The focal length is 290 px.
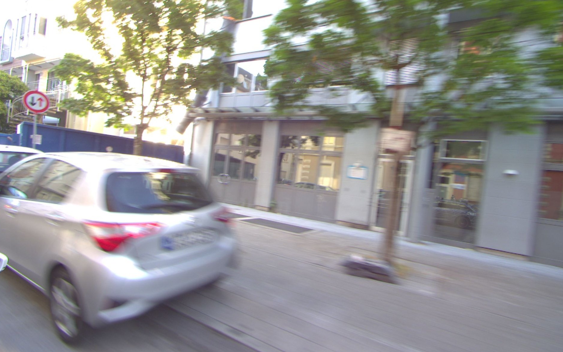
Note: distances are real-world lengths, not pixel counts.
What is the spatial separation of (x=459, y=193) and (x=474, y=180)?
7.23 ft

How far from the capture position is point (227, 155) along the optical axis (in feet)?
42.0

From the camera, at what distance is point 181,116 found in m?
15.7

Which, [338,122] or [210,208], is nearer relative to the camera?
[210,208]

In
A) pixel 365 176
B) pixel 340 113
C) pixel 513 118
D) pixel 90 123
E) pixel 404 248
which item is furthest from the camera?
pixel 90 123

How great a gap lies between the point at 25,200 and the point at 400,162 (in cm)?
514

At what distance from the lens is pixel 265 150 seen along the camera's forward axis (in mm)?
11632

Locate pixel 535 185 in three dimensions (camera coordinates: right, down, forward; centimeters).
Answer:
(634, 23, 730)

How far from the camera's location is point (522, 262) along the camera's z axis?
23.6 ft

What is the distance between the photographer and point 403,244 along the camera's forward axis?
767cm

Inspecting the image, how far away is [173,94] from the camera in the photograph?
8.91 m

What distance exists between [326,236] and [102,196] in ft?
19.6

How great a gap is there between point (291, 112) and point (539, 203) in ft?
22.4

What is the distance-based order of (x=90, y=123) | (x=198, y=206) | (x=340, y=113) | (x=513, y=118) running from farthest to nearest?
(x=90, y=123)
(x=340, y=113)
(x=513, y=118)
(x=198, y=206)

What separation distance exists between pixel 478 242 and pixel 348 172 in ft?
13.4

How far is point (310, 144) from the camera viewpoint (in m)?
16.3

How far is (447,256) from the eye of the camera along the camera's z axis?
22.6 ft

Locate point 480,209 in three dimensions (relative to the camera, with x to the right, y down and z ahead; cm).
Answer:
(543, 88, 798)

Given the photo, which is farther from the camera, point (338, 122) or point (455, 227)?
point (455, 227)

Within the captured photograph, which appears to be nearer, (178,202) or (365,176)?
(178,202)

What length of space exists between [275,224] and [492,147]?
20.6 feet

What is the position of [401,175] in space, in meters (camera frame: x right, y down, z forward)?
(2.13, -0.01, 5.23)

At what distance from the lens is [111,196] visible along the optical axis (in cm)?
248
